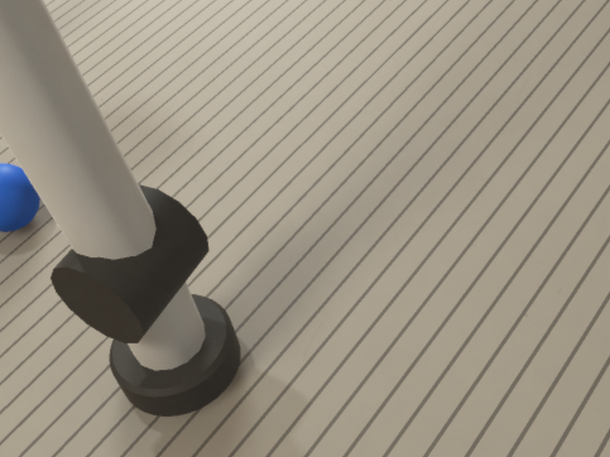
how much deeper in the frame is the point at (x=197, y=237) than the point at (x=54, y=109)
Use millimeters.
111 millimeters
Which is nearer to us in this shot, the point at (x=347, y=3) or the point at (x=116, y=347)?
the point at (x=116, y=347)
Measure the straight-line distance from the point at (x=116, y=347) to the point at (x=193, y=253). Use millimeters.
123 millimeters
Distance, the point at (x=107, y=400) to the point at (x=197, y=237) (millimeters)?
170 millimeters
